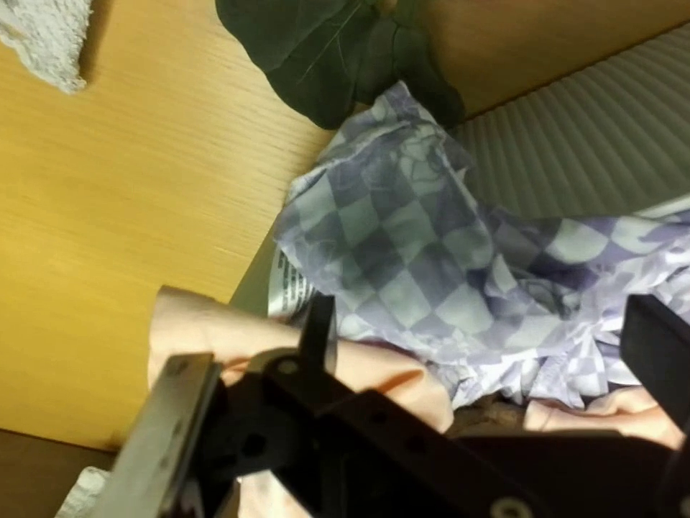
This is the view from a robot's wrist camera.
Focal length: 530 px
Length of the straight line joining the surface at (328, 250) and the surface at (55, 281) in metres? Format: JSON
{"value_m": 0.338}
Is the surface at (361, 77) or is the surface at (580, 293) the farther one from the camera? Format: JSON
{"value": "surface at (361, 77)"}
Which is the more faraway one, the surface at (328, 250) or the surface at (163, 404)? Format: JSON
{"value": "surface at (328, 250)"}
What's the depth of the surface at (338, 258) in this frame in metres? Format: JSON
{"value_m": 0.172}
